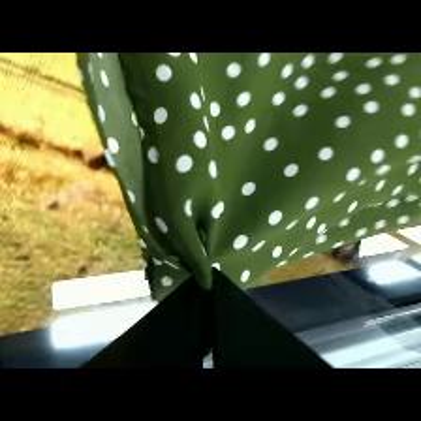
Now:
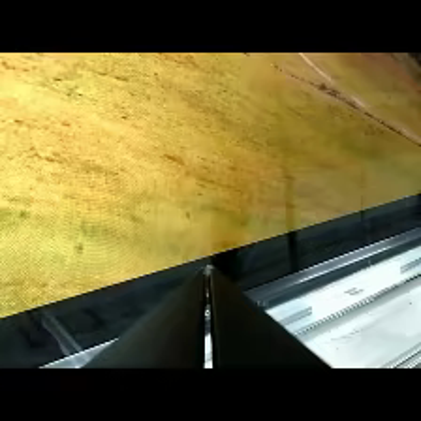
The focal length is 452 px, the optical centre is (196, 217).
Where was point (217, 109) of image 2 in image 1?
out of view
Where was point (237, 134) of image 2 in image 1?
out of view
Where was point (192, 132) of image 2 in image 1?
out of view
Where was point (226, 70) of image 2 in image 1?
out of view
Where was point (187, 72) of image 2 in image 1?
out of view
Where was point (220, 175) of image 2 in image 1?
out of view
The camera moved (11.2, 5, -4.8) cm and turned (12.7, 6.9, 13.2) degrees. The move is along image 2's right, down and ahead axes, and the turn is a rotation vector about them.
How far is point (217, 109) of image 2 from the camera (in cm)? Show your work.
In image 1: out of view, so can't triangulate
Depth by eye ~ 35.7 cm
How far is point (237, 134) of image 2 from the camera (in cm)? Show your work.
In image 1: out of view, so can't triangulate
Depth by eye ~ 37.0 cm
